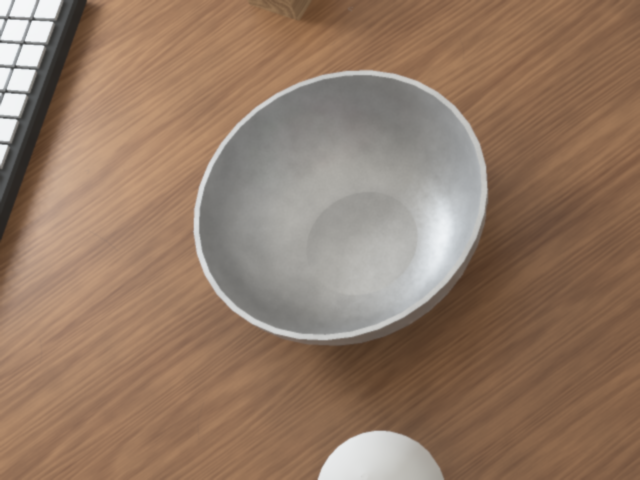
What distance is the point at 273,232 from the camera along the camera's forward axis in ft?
2.887

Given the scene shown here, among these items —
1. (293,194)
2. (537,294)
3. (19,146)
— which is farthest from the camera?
(19,146)

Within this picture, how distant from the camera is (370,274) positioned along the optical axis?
857mm

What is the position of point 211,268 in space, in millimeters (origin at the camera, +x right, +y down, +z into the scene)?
(-60, 16, 831)

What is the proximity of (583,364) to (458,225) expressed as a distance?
0.106 metres

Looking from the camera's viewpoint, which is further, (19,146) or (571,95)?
(19,146)

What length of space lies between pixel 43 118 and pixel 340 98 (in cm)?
22.0

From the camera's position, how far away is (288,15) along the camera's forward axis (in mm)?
960

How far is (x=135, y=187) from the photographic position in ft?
3.072

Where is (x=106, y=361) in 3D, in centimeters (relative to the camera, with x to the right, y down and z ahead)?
(-12.7, 7.2, 88.5)

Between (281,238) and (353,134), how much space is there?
75mm

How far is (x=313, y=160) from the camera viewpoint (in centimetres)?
88.9

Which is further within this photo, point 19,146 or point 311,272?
point 19,146

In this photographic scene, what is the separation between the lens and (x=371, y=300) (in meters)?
0.848

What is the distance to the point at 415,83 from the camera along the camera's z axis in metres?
0.842

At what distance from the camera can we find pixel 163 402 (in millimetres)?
862

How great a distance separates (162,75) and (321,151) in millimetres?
143

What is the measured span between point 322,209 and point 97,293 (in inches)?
5.82

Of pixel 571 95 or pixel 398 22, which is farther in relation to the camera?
pixel 398 22

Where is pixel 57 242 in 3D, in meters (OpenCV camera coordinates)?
(-0.164, 0.002, 0.934)

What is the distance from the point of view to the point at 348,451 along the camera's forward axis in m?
0.750

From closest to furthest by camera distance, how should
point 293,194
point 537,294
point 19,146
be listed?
point 537,294 < point 293,194 < point 19,146

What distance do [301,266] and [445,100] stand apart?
0.425 ft
